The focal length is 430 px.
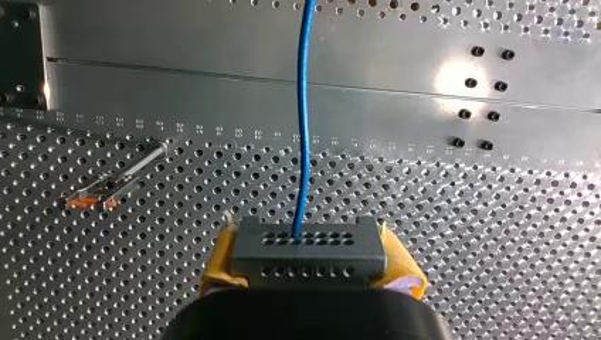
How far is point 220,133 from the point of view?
43.9 centimetres

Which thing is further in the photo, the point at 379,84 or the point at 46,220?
the point at 46,220

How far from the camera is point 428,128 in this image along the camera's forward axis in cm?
43.9

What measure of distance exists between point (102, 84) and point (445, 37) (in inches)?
13.29

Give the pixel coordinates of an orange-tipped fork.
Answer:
[112, 186]

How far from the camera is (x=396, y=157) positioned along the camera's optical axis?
0.448 meters

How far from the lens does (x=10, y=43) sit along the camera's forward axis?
40.6 centimetres

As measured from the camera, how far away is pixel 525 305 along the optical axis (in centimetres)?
50.4

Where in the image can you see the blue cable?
(304,106)

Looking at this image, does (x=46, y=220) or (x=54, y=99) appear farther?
(x=46, y=220)

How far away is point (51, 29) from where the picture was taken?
0.407 m

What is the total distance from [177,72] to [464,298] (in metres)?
0.403

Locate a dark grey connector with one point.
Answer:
(309, 245)

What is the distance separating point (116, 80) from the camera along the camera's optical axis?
42.1 centimetres

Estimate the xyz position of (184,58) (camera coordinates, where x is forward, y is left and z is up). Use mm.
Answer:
(416, 114, 120)

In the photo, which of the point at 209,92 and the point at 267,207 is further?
the point at 267,207

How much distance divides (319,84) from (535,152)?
23.6 centimetres

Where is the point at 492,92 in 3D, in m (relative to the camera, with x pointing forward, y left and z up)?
(0.429, -0.190, 0.089)

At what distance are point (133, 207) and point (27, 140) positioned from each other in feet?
0.405

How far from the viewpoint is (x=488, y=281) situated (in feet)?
1.619
